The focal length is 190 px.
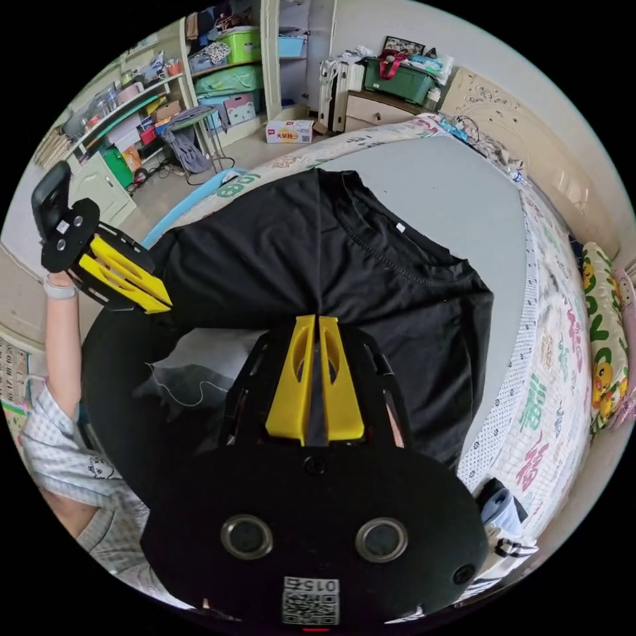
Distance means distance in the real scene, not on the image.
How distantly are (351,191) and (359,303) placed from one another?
20.4 centimetres

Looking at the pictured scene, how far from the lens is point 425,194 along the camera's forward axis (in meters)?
0.321

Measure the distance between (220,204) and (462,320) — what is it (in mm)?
467

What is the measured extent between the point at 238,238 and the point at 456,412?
1.211 ft

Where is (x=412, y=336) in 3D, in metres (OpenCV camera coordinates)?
(0.113, 0.016, 0.212)

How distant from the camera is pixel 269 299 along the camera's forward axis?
222 millimetres

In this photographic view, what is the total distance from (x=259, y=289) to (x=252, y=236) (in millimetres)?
82

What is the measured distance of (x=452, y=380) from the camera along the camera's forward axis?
0.192 meters

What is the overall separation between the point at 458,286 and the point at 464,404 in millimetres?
167

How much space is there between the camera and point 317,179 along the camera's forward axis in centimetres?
27.4

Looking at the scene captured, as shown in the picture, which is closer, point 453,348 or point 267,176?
point 453,348

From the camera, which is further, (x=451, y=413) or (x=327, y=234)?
(x=327, y=234)

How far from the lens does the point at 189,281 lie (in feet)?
0.746

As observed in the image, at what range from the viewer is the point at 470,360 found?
7.59 inches

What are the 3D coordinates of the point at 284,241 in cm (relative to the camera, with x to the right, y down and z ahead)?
(-4.7, -11.0, 23.8)

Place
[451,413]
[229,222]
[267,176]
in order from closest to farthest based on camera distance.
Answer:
[451,413], [229,222], [267,176]

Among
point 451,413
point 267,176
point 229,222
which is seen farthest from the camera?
point 267,176

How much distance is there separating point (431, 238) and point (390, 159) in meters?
0.300

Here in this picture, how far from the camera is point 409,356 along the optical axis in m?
0.206

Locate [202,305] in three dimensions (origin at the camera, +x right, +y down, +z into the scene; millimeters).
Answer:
(-157, -23, 222)

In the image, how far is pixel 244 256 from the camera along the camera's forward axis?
229 mm

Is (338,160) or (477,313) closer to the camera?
(477,313)

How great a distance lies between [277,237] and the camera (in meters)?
0.239
